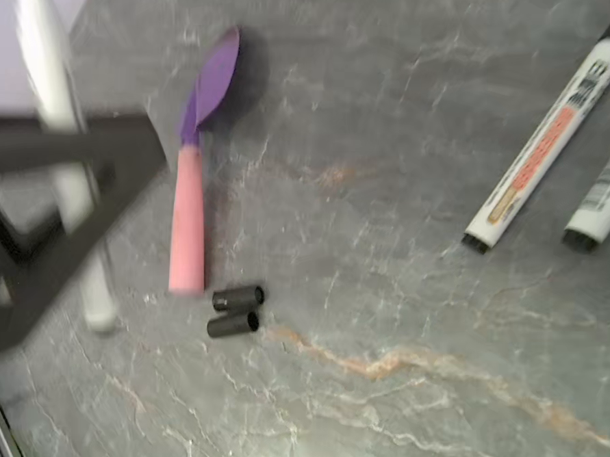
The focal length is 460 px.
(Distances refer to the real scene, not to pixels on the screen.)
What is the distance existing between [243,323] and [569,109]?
0.635 feet

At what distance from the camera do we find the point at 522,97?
0.877 feet

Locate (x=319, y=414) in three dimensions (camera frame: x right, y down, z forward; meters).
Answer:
(0.006, 0.099, 0.263)

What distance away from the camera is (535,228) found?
24.7 cm

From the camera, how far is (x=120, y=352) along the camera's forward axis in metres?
0.344

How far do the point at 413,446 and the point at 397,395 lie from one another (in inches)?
0.93

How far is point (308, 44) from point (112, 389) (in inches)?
11.13

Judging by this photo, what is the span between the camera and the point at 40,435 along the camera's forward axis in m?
0.360

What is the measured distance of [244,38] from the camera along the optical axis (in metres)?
0.371

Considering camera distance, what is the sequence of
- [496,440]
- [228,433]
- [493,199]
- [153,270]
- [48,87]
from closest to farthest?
1. [48,87]
2. [496,440]
3. [493,199]
4. [228,433]
5. [153,270]

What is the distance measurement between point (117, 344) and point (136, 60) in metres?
0.254

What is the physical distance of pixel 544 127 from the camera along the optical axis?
25.1 cm

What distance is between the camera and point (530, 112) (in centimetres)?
26.4

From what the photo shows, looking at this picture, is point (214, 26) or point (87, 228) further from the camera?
point (214, 26)

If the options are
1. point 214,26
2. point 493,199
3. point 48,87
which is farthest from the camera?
point 214,26

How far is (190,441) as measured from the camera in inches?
11.55

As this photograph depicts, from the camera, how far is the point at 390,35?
12.31 inches

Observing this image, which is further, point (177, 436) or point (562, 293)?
point (177, 436)

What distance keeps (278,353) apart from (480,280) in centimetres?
11.6

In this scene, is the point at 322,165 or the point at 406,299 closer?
the point at 406,299

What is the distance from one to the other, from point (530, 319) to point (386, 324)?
0.211 feet

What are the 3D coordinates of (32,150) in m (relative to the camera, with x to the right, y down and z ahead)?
(-0.072, -0.020, 0.111)

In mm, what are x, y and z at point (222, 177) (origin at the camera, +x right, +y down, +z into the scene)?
(-64, -35, 344)
